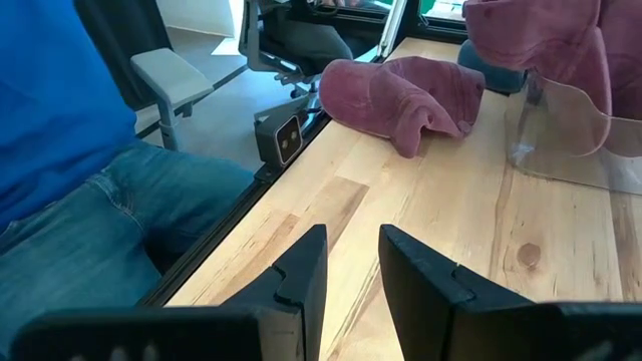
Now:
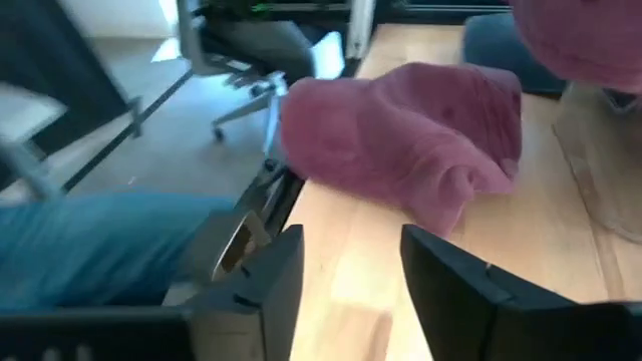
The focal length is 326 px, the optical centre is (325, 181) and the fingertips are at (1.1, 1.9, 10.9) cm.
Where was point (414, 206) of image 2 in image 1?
[394, 136]
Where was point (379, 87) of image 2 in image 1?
[388, 65]
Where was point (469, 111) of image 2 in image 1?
[446, 91]
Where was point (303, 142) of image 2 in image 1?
[333, 95]
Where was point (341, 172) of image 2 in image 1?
[354, 114]
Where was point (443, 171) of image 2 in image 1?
[413, 110]
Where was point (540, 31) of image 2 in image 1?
[474, 36]
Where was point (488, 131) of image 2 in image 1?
[456, 106]
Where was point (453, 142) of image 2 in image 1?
[423, 94]
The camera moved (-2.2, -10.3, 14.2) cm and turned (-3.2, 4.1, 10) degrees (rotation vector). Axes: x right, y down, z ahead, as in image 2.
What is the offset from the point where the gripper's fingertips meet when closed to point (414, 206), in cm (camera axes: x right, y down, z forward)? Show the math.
Match in image 1: (394, 136)
Lens distortion: small
With the camera's turn undone = (394, 136) rotated by (3.2, -4.1, -10) degrees = (360, 109)
Disparity in y = 109 - 206 = -97 px
Pixels from centre = 109 - 181 = -72 px
Depth = (focal length * move down - pixels from centre * move ahead) / disparity = (326 * (-10.3) - (-72) * 14.2) / (-97) = (-3357.8 - (-1022.4)) / (-97) = -2335.4 / (-97) = 24.1 cm
Right of the camera = (x - centre x) * depth / focal length = (414 - 325) * 24.1 / 326 = 6.6 cm
Down from the camera = (y - centre y) * depth / focal length = (206 - 181) * 24.1 / 326 = 1.8 cm
From the fingertips = (right, down, depth) - fingertips = (6.6, 1.8, 24.1) - (1.1, 1.9, 10.9) = (5.5, -0.1, 13.2) cm
Between the fingers? no
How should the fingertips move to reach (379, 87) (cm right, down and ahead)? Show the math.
Match in image 1: (388, 65)
Lens distortion: small
With the camera's turn undone = (388, 65) rotated by (3.2, -4.1, -10) degrees = (342, 38)
Disparity in y = 38 - 87 = -49 px
Pixels from centre = 38 - 181 = -143 px
Depth = (focal length * move down - pixels from centre * move ahead) / disparity = (326 * (-10.3) - (-143) * 14.2) / (-49) = (-3357.8 - (-2030.6)) / (-49) = -1327.2 / (-49) = 27.1 cm
Right of the camera = (x - centre x) * depth / focal length = (379 - 325) * 27.1 / 326 = 4.5 cm
Down from the camera = (y - centre y) * depth / focal length = (87 - 181) * 27.1 / 326 = -7.8 cm
From the fingertips = (right, down, depth) - fingertips = (4.5, -7.8, 27.1) - (1.1, 1.9, 10.9) = (3.4, -9.7, 16.2) cm
Between the fingers? no
